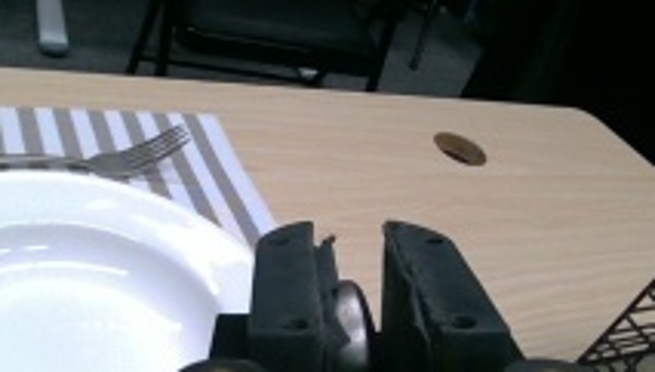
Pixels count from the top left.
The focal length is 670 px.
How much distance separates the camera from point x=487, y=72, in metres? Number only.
1.824

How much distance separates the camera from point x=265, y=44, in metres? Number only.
1.211

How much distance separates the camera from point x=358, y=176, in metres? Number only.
0.504

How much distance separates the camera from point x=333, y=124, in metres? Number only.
0.557

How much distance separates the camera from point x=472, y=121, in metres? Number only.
0.650

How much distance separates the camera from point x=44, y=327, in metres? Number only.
0.297

